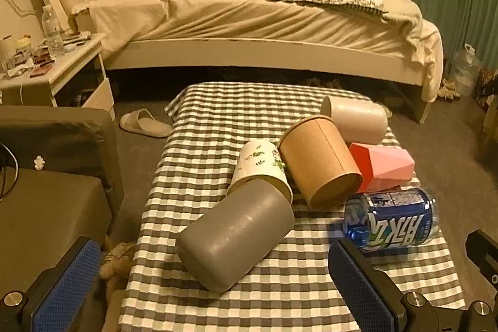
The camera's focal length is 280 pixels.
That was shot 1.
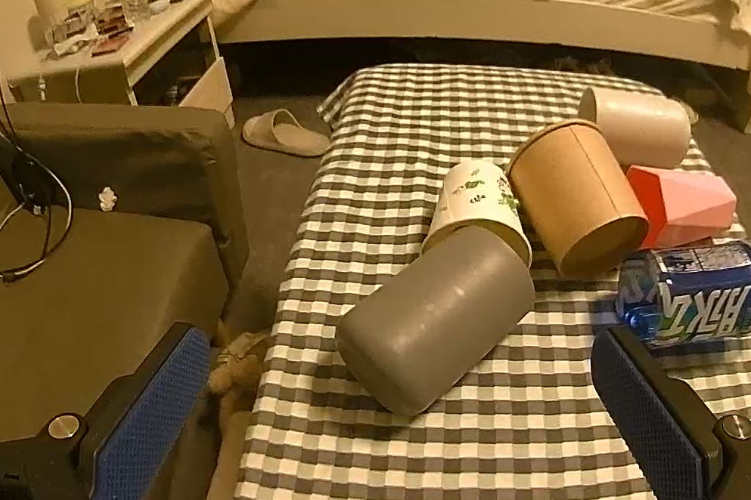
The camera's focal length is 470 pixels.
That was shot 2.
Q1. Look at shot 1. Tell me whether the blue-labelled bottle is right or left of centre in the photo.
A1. Right.

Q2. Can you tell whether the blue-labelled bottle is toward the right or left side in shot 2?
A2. Right.

